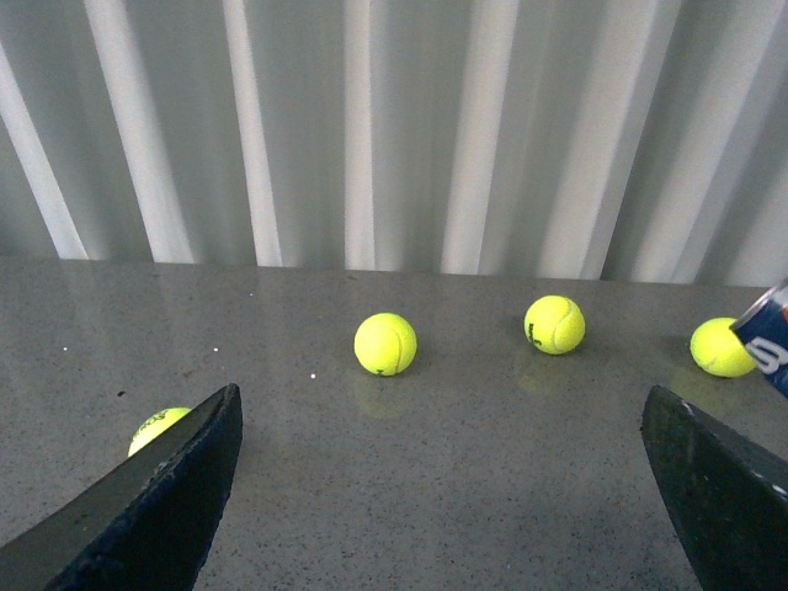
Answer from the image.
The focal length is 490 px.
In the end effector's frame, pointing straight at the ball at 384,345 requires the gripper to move down.
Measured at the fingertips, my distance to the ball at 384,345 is 16 in.
